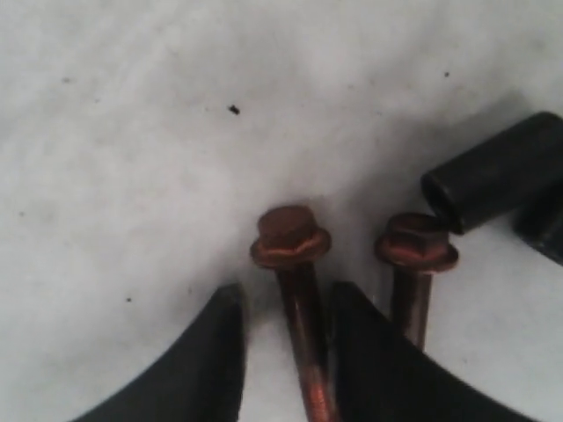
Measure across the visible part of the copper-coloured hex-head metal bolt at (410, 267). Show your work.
Actual size ≈ 2.8 cm
Opposite edges: (391, 316), (430, 216)
Apparent size = sqrt((430 - 391)^2 + (316 - 216)^2) = 107 px
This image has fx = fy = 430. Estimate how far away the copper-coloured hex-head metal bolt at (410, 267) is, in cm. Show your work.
Distance from the camera = focal length * actual size / apparent size = 430 * 2.8 / 107 = 11.3 cm
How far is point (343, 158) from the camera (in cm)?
11.1
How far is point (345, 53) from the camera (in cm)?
10.5
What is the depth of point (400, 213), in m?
0.116
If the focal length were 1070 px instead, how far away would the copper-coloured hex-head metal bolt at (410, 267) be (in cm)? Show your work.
Distance from the camera = focal length * actual size / apparent size = 1070 * 2.8 / 107 = 28.0 cm
